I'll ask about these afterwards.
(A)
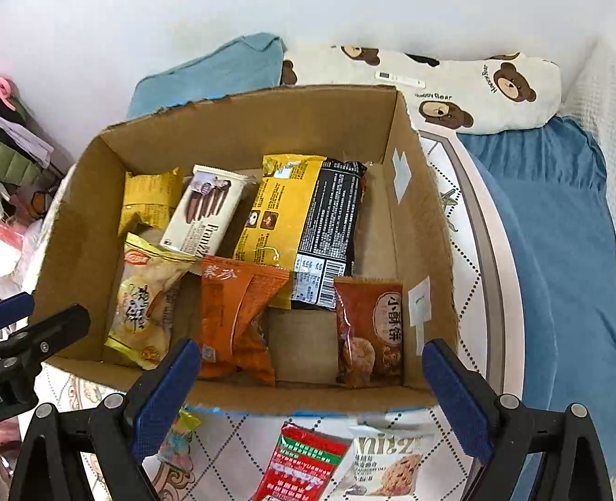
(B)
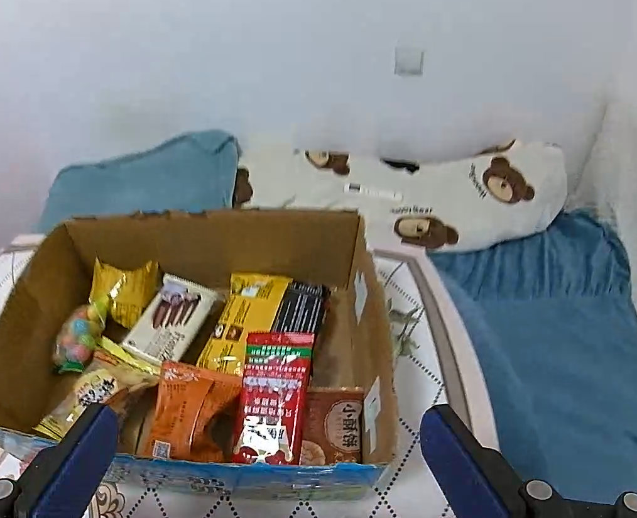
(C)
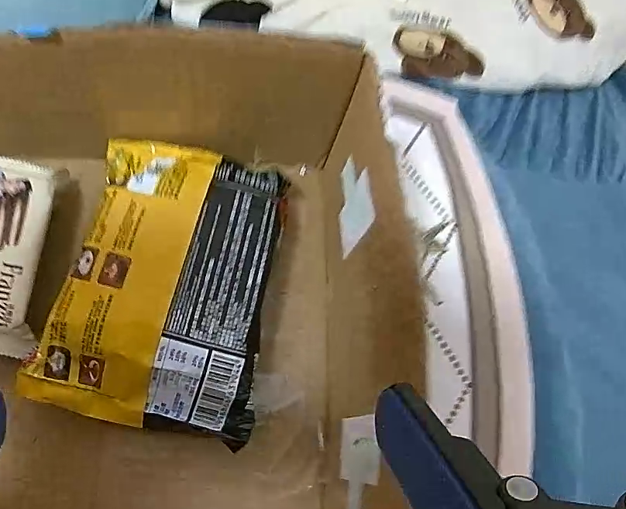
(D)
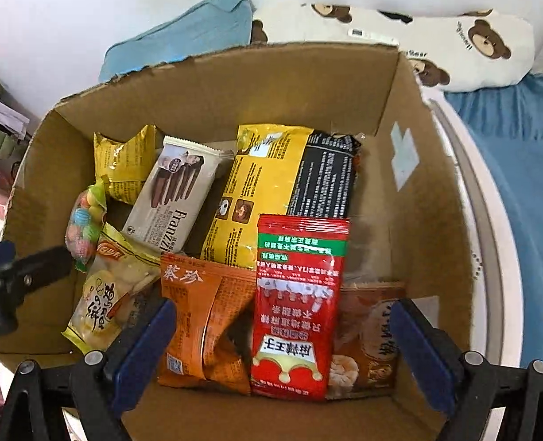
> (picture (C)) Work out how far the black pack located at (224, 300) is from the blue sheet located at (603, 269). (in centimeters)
~70.3 cm
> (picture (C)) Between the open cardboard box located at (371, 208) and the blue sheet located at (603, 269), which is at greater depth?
the blue sheet
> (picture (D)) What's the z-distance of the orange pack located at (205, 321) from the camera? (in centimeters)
~16.7 cm
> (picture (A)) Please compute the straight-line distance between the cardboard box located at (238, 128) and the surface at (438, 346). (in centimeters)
~25.4 cm
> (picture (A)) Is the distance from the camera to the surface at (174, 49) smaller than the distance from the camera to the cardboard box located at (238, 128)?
no
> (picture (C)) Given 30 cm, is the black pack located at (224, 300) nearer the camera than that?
yes
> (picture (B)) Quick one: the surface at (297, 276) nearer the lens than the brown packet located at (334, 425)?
no
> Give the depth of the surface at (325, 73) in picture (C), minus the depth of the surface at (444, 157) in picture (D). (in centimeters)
10.3 cm
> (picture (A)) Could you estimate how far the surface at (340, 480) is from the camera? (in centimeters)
~19.0 cm
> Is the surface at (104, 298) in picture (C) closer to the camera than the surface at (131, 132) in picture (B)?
yes
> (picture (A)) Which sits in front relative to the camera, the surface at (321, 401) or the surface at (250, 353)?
the surface at (321, 401)
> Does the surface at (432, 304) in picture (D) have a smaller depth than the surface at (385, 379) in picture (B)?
yes
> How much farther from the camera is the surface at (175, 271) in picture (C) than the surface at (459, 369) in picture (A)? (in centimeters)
13.8 cm
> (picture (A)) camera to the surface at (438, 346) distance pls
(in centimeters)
~9.2 cm
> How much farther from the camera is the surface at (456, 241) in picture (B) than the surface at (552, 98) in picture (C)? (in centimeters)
14.2 cm
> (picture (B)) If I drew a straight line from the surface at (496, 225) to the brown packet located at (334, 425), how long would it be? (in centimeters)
~83.8 cm
